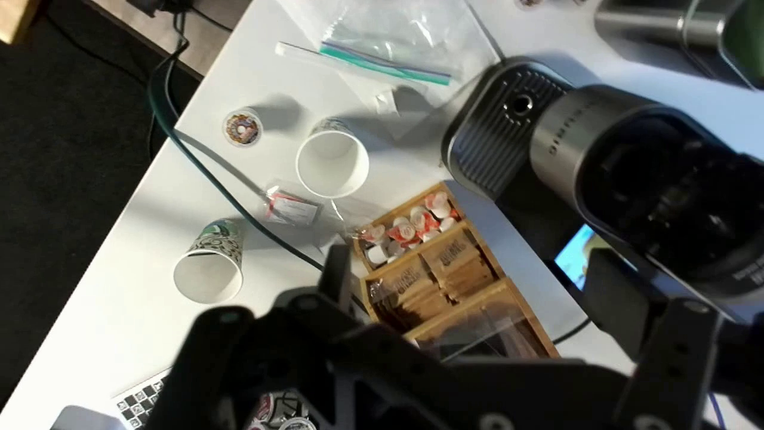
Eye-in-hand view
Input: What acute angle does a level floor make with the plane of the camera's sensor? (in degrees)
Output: 29
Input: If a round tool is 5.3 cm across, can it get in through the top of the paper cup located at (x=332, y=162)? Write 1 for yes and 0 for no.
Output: 1
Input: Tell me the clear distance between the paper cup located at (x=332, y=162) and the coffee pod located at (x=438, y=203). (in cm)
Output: 13.8
